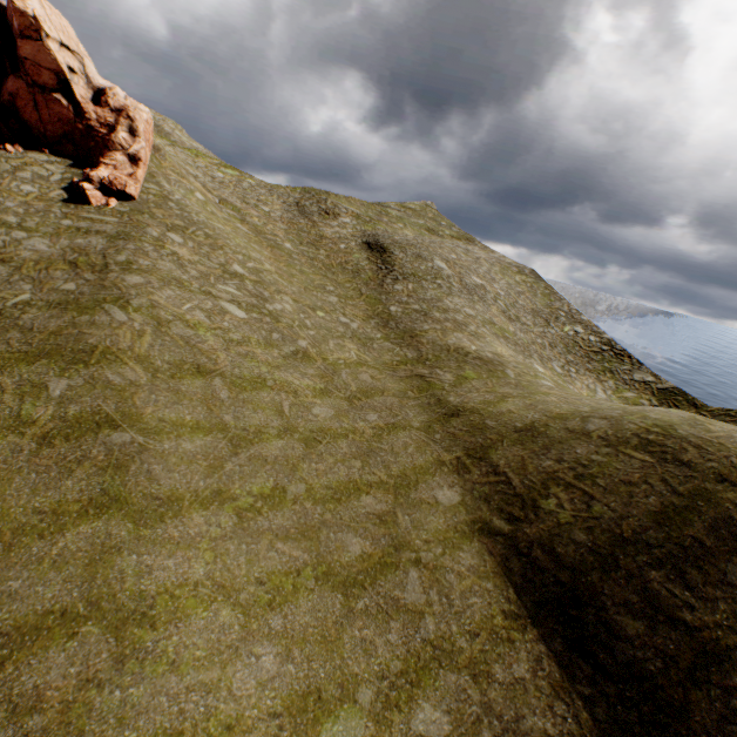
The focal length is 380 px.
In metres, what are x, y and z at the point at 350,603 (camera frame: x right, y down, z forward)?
(-0.57, 7.37, 11.80)

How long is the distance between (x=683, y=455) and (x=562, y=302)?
116 feet

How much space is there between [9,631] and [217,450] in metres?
6.90

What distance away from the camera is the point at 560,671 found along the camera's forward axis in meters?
11.0

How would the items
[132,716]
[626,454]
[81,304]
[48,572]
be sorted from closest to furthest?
[132,716] → [48,572] → [626,454] → [81,304]

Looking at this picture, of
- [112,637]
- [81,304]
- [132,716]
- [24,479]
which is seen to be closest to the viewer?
[132,716]

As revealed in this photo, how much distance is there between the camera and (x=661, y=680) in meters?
10.2

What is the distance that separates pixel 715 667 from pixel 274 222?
4068cm

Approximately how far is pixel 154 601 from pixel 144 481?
152 inches

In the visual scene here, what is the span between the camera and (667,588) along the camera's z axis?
1151cm

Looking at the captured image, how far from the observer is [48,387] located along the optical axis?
1349 centimetres

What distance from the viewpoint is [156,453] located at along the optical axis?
521 inches

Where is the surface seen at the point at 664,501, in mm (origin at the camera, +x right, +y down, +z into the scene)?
(10380, 4652, 13228)

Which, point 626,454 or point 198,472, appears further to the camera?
point 626,454

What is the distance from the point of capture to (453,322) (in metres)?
30.2

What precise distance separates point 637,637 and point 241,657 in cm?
1117

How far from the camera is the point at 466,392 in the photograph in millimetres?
21961

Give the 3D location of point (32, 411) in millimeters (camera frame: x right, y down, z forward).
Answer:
(-11501, 1455, 12791)

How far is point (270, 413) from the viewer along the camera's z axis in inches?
669

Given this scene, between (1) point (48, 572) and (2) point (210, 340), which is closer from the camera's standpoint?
(1) point (48, 572)

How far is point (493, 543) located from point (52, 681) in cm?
1290

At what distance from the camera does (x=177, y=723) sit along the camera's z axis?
8531 mm

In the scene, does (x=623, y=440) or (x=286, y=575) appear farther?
(x=623, y=440)
